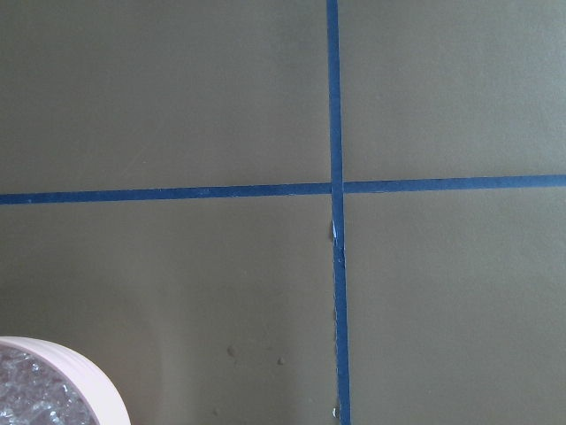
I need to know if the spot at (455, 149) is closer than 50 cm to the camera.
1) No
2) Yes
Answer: 2
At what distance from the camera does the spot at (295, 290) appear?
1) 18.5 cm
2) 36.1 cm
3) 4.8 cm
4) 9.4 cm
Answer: 2
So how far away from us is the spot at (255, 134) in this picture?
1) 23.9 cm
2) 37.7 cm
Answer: 2
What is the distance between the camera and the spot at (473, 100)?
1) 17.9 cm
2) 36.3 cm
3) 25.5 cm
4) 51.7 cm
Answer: 2
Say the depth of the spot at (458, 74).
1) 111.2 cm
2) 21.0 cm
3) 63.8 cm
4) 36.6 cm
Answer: 4
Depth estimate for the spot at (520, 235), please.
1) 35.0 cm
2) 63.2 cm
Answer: 1
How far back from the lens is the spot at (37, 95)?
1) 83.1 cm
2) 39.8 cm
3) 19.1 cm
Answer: 2
